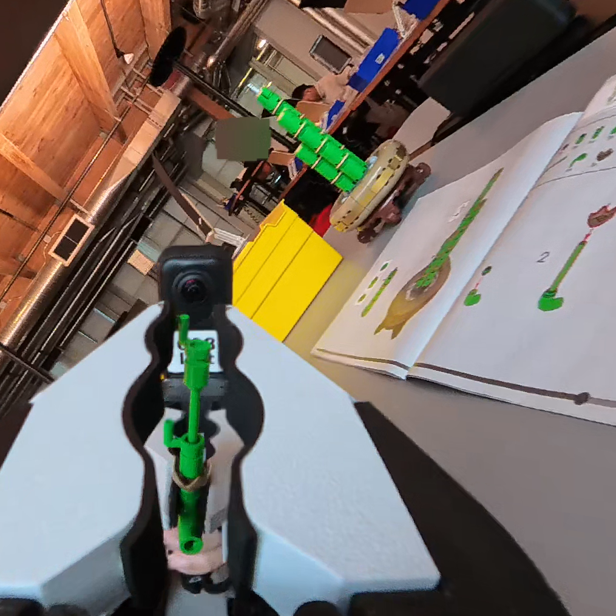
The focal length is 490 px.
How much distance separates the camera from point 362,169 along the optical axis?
52.2cm

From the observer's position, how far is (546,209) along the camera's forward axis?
26.2 centimetres

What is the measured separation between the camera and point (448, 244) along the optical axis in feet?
1.15

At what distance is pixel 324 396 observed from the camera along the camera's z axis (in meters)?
0.10

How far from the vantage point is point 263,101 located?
51.9 cm

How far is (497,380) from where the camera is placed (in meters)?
0.22

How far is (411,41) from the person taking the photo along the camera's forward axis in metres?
2.43
